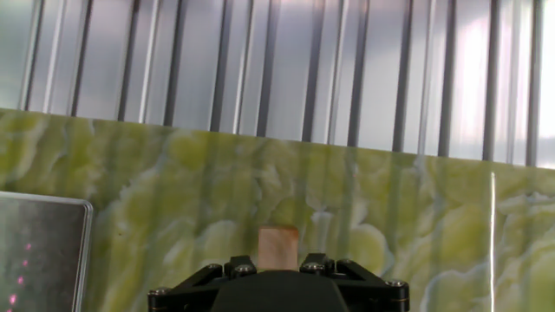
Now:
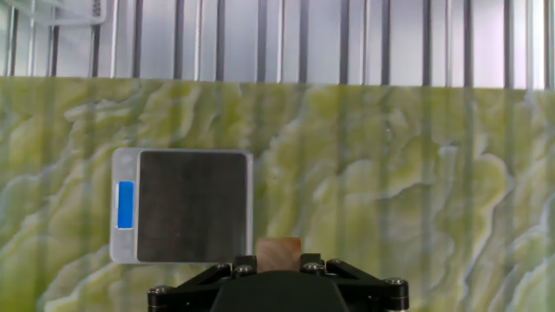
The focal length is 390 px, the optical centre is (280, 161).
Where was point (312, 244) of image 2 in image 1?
out of view
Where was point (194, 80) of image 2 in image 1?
[43, 112]
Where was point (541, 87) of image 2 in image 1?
[433, 154]
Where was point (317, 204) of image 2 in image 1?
[167, 268]
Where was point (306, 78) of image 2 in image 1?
[172, 121]
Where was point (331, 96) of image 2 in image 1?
[198, 144]
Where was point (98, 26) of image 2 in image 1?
out of view
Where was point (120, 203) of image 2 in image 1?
out of view
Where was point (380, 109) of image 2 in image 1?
[252, 163]
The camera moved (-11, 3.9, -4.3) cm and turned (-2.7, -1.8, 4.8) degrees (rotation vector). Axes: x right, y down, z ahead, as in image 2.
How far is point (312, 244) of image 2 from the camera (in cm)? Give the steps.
Match in image 1: out of view, so can't triangulate
Estimated depth ≈ 37.1 cm
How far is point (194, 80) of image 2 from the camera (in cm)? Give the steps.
Match in image 1: (43, 112)
Lens distortion: small
With the camera's turn undone = (43, 112) rotated by (2.7, 1.8, -4.8) degrees = (54, 114)
Parallax in x = 54 - 194 = -140 px
Pixels from centre = 54 - 280 = -226 px
Depth = (focal length · move right - pixels from centre · move ahead) / parallax = (390 · (-11) - (-226) · (-4.3)) / (-140) = (-4290 - 971.8) / (-140) = -5261.8 / (-140) = 37.6 cm
